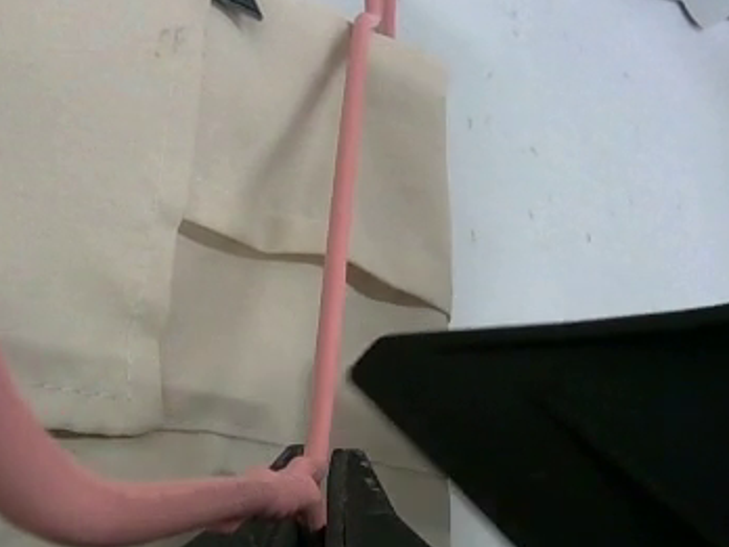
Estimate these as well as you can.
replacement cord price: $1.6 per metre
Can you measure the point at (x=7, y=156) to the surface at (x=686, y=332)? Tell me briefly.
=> Roughly 117 mm in a straight line.
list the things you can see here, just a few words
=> pink cord, beige pocketed fabric, white surface, black gripper parts
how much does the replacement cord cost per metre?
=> $1.6 per metre
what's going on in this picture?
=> a pink cord is stretched over a beige fabric item with pockets on a white surface, with black gripper parts in the foreground.
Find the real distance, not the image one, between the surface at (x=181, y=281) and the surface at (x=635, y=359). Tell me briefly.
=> The distance is about 86 mm.
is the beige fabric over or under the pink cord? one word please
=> under
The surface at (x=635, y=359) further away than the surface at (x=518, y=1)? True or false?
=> false
